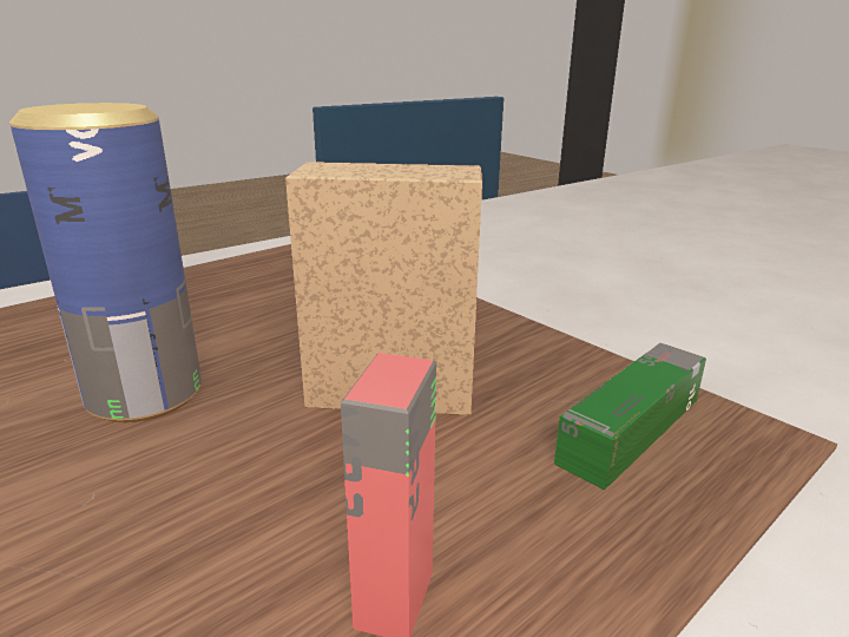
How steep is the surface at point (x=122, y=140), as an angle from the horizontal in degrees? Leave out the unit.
90
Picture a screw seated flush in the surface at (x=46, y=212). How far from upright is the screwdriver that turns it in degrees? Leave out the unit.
90
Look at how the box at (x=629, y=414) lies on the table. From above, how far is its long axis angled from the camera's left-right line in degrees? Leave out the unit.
46
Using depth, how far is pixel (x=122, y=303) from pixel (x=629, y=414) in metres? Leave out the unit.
0.211
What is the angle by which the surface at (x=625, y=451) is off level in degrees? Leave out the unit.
90
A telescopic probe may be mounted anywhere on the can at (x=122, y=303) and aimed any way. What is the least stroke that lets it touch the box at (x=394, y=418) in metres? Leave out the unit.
0.134
